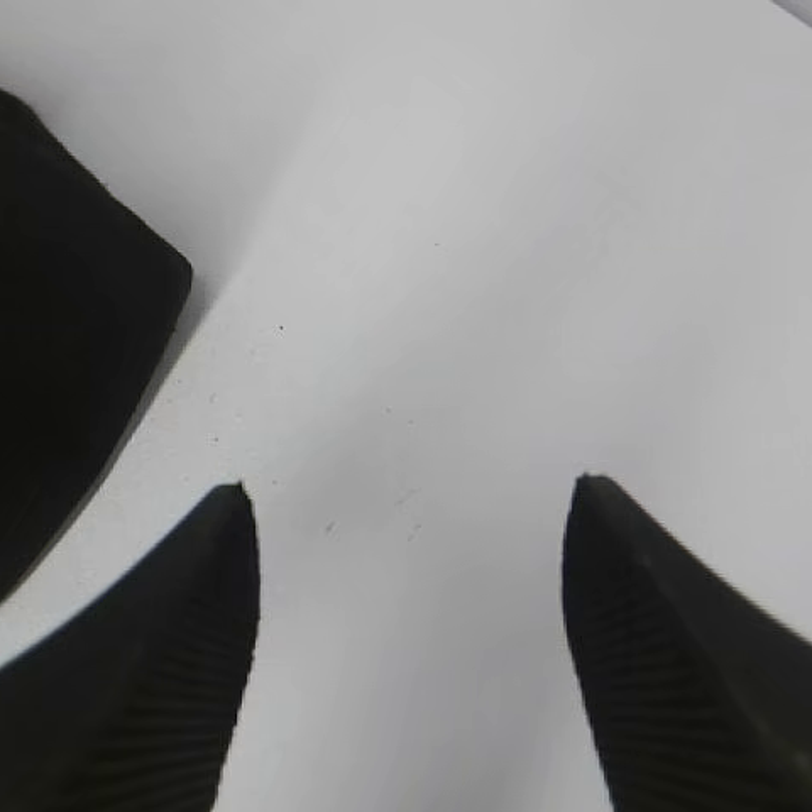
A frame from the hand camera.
Quick one: lateral offset from the jaws to the bag located at x=0, y=320? Answer in a sentence.
Answer:
The TCP must translate sideways to align with the bag located at x=0, y=320, by 9.9cm left.
By how much should the gripper move forward to bring its tips level with the bag located at x=0, y=320? Answer in a sentence.
Answer:
In the pointing direction, the distance still to close between the jaws and the bag located at x=0, y=320 is 9.3cm.
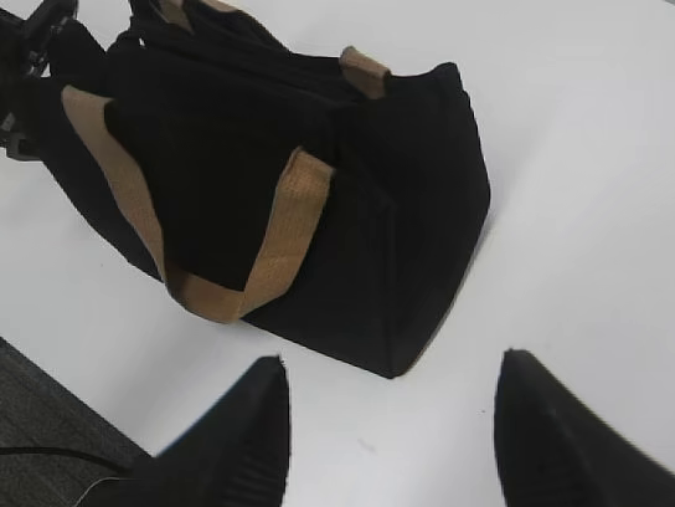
Quick one: lateral offset from the jaws to the bag located at x=274, y=187? Answer in a sentence.
Answer:
The TCP must translate sideways to align with the bag located at x=274, y=187, by 5.6cm left.
By how much should the gripper move forward to bring its tips level with the bag located at x=274, y=187? Answer in a sentence.
Answer:
In the pointing direction, the distance still to close between the jaws and the bag located at x=274, y=187 is 20.0cm.
